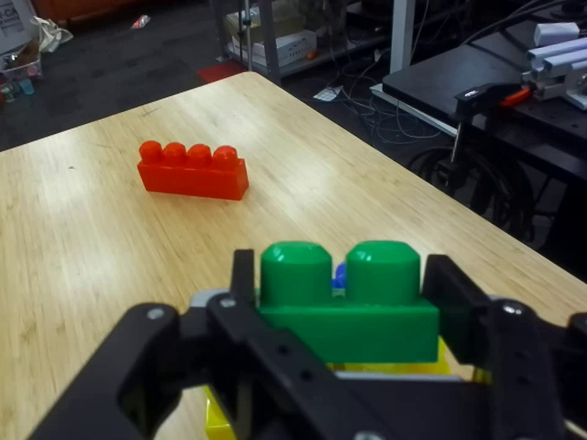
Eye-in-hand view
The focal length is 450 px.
more distant of the surface at x=108, y=159 / the two-stud green block at pixel x=350, y=333: the surface at x=108, y=159
